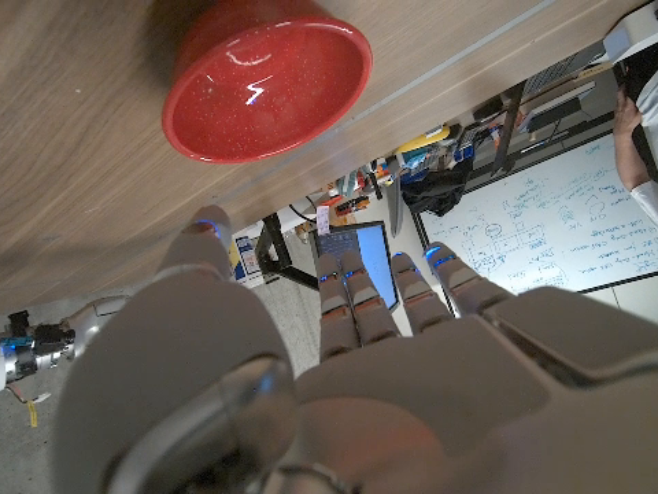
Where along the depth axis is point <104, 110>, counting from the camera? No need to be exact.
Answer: 25 cm
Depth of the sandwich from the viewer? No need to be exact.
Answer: not visible
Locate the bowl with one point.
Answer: <267, 83>
